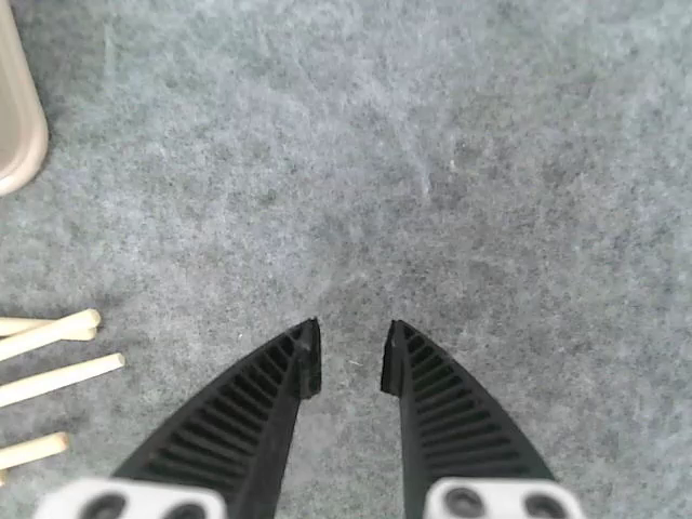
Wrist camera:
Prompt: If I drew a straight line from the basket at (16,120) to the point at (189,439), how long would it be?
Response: Best guess: 11.1 cm.

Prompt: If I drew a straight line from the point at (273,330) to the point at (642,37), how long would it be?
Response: Best guess: 14.4 cm.

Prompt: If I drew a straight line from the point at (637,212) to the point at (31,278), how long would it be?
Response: Best guess: 18.6 cm.

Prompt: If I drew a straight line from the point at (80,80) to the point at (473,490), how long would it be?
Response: Best guess: 15.3 cm.

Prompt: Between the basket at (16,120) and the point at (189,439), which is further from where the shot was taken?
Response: The basket at (16,120).

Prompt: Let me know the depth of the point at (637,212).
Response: Approximately 15.1 cm.

